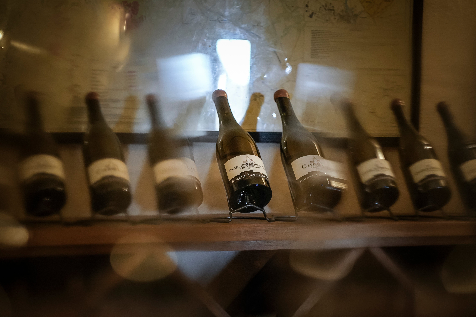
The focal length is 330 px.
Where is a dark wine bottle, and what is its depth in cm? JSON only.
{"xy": [40, 167], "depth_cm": 66.6}
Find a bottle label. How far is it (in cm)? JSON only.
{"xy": [316, 167], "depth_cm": 74.7}
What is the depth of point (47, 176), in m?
0.66
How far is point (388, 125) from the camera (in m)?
1.02
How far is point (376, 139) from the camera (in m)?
1.00
